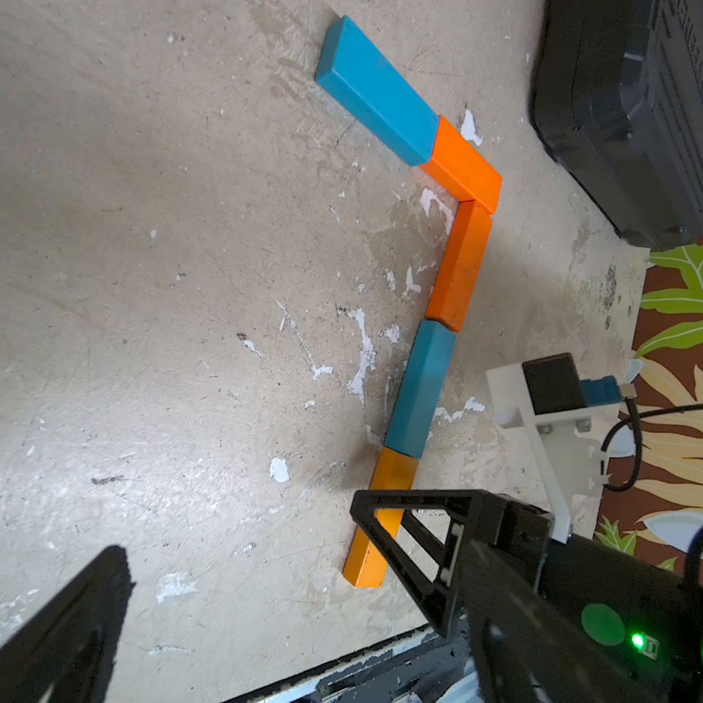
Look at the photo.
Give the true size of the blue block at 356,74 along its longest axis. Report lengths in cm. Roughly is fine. 9 centimeters
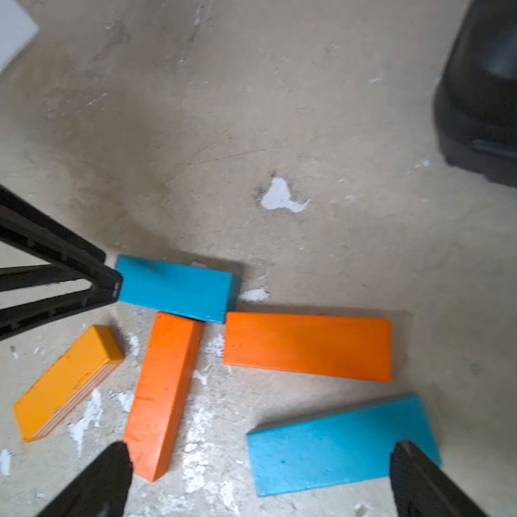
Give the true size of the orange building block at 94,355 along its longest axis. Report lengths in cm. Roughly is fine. 9 centimeters
